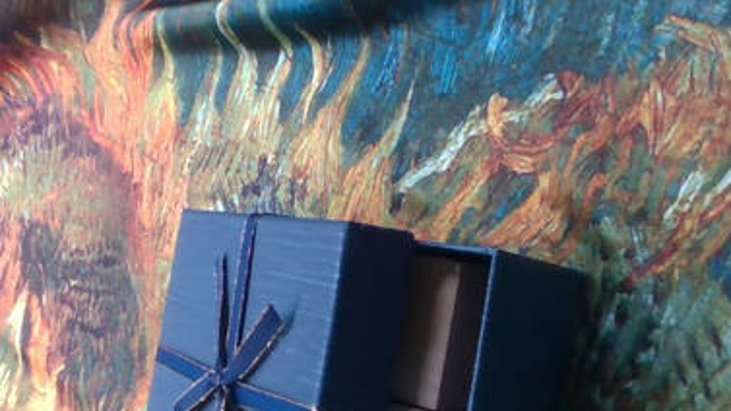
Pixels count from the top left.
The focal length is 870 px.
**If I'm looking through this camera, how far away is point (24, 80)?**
about 66.6 centimeters

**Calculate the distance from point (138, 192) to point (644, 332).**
about 34.4 centimeters

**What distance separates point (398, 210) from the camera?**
about 43.7 centimeters

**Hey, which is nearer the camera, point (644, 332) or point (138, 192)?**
point (644, 332)

